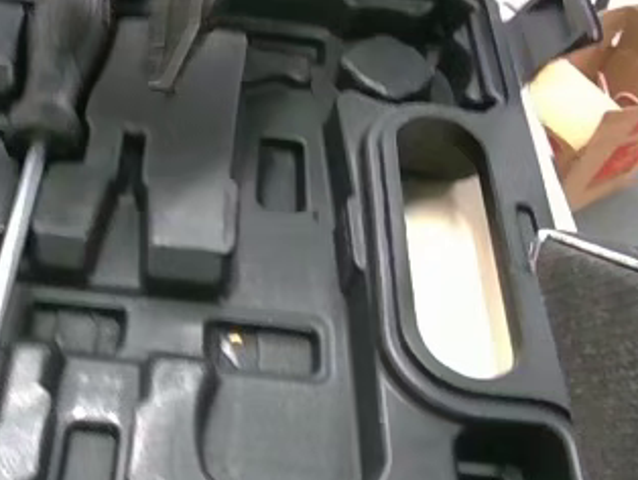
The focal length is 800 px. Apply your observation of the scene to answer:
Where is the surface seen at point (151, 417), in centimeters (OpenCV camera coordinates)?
(-3.7, 4.0, 17.4)

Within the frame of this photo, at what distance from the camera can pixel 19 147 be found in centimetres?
21.6

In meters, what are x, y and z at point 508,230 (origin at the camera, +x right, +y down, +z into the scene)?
(0.051, -0.002, 0.227)

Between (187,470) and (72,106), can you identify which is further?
(72,106)

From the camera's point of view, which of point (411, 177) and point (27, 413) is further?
point (411, 177)

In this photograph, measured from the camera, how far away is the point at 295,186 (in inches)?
9.71

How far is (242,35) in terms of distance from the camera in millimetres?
266

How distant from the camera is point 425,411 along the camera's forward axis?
0.186 metres

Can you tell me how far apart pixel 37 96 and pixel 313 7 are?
111 mm

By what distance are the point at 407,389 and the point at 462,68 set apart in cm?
13.3

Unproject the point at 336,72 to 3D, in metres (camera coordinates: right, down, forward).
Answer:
(0.005, -0.056, 0.277)

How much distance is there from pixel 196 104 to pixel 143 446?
0.111 meters

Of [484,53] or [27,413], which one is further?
[484,53]

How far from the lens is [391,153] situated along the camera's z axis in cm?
23.2

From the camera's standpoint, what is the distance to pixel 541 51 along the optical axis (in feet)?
0.896

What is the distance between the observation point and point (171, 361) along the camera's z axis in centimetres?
18.8

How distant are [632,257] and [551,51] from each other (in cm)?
19.9

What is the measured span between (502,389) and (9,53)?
171 mm

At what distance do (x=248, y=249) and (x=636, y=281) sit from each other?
0.483ft

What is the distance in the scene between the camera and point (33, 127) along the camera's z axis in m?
0.213

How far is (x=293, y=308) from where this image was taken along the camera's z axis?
0.698 feet
